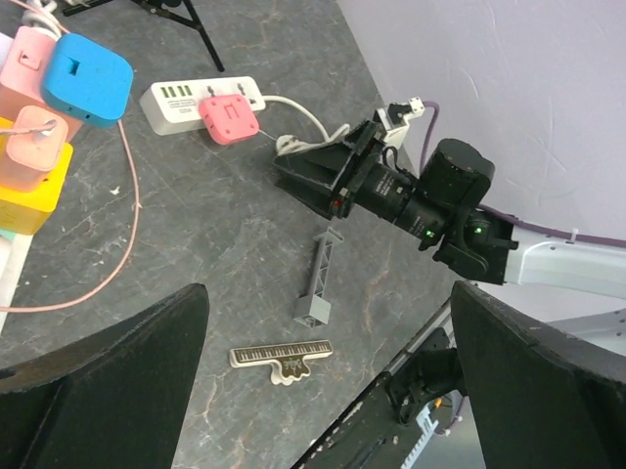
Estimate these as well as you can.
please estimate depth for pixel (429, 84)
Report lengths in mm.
around 836mm
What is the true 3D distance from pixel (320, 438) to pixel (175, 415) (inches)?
around 18in
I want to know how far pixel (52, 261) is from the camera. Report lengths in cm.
around 38cm
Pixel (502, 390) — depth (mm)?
around 102mm
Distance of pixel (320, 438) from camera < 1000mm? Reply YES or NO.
YES
